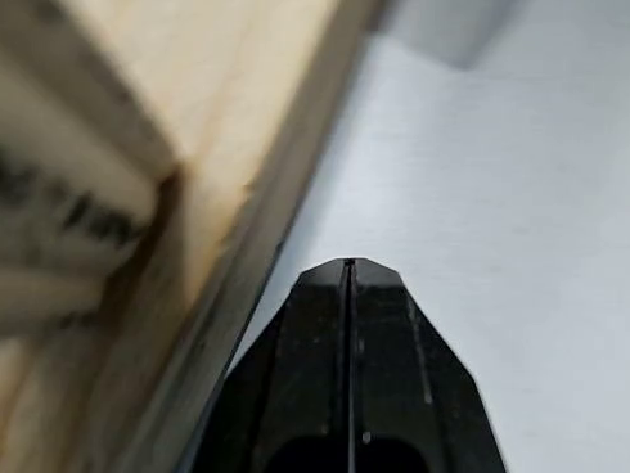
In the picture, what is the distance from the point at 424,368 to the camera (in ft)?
0.194

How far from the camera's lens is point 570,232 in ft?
0.319

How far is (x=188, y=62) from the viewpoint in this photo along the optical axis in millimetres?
85

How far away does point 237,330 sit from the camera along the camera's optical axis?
0.288ft

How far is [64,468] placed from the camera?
0.212ft

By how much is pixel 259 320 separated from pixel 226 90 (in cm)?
5.1

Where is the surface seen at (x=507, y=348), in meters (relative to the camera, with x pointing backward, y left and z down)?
(-0.088, -0.045, 0.027)

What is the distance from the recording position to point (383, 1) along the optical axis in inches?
4.91

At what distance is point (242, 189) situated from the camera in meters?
0.072

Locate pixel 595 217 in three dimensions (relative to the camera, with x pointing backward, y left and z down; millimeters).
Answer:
(-98, -74, -5)

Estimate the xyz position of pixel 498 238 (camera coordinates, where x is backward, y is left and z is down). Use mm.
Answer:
(-98, -48, 1)

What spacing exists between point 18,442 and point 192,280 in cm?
3.7

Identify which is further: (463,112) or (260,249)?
(463,112)

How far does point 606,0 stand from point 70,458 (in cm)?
18.3

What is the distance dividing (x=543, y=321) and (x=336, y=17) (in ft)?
0.289

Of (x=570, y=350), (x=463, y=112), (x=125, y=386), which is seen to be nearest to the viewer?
(x=125, y=386)

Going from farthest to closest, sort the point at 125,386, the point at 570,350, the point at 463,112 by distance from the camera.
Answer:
the point at 463,112 → the point at 570,350 → the point at 125,386

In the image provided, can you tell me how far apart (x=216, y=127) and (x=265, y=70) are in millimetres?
16

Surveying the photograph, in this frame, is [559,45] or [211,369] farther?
[559,45]

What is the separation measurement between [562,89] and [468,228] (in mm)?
54

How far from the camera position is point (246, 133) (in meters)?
0.077

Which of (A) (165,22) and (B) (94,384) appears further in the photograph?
(A) (165,22)

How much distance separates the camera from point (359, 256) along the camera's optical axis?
0.323 ft
